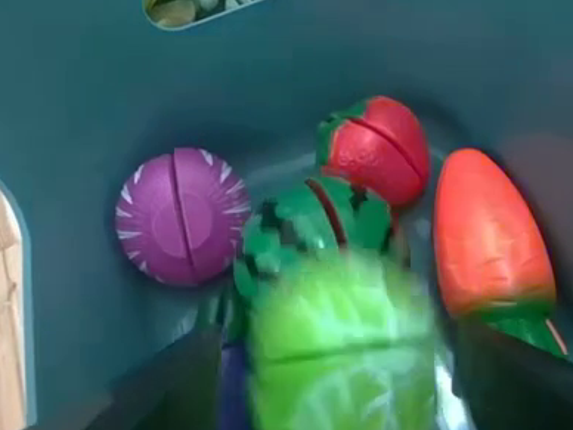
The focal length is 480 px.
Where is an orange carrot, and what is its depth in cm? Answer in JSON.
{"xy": [492, 241], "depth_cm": 16.1}
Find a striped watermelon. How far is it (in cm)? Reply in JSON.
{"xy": [315, 223], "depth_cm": 15.0}
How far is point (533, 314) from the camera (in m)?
0.155
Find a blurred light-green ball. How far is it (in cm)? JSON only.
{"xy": [346, 364], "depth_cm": 10.4}
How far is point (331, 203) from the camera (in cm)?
15.3
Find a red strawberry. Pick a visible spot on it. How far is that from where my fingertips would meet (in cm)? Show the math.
Where the fingertips would meet: at (341, 339), depth ≈ 10.9 cm
Red strawberry: at (378, 144), depth ≈ 18.1 cm
Ahead = object depth − fingertip depth = 18.1 − 10.9 = 7.2 cm
Right of the fingertips ≈ 2.1 cm
Down from the fingertips ≈ -6.1 cm
Total distance = √(ahead² + right² + down²) = √(7.2² + 2.1² + (-6.1)²) = 9.7 cm
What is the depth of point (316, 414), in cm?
10.5
